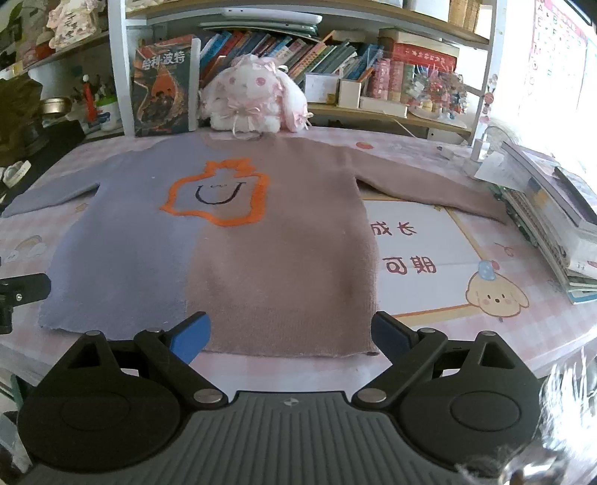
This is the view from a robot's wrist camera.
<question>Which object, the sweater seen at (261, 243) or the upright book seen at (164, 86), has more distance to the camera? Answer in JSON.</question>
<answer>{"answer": "upright book"}</answer>
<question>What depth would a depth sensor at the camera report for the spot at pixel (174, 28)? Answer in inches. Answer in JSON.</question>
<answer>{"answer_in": 24.5}</answer>
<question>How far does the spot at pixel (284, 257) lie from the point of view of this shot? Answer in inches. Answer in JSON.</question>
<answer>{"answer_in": 10.7}</answer>
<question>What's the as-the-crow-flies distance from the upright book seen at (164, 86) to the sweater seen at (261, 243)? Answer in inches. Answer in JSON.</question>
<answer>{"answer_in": 19.1}</answer>
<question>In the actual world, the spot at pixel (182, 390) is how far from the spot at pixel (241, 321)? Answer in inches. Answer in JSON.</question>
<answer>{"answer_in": 6.3}</answer>
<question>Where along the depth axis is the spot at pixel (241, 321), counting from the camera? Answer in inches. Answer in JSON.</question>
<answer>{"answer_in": 8.4}</answer>
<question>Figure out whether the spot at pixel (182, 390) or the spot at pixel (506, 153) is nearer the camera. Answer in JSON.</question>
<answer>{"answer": "spot at pixel (182, 390)"}</answer>
